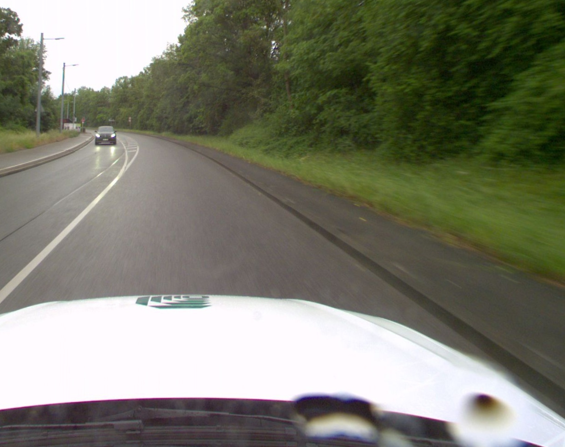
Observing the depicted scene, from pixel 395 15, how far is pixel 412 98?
2.31m

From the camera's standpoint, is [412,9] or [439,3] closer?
[439,3]

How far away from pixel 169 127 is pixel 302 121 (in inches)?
2101

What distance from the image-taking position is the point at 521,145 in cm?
1060

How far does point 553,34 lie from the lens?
449 inches

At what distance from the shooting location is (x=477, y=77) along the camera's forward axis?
12531 millimetres

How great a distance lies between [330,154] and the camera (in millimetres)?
18547

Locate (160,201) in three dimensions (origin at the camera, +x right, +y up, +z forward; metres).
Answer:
(-2.49, 0.38, 9.02)

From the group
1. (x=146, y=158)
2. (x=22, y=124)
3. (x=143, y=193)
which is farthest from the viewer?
(x=22, y=124)

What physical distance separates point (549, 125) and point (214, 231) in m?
6.98

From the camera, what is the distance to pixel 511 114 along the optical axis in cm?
1126

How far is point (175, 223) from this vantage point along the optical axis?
23.4 feet

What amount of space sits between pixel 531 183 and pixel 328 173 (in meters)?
3.55

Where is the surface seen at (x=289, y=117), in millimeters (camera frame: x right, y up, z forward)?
(326, 5376, 23618)

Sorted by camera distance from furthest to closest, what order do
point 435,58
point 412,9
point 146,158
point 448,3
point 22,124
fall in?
point 22,124, point 146,158, point 435,58, point 412,9, point 448,3

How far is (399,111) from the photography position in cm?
1415

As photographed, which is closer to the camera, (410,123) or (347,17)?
(410,123)

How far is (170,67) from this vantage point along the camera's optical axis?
55.1m

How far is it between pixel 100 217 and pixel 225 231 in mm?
2292

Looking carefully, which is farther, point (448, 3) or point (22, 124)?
point (22, 124)

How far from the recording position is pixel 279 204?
8984 mm

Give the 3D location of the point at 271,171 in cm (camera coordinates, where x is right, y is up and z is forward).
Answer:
(-41, 162, 1464)

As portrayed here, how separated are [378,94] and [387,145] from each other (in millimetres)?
2555
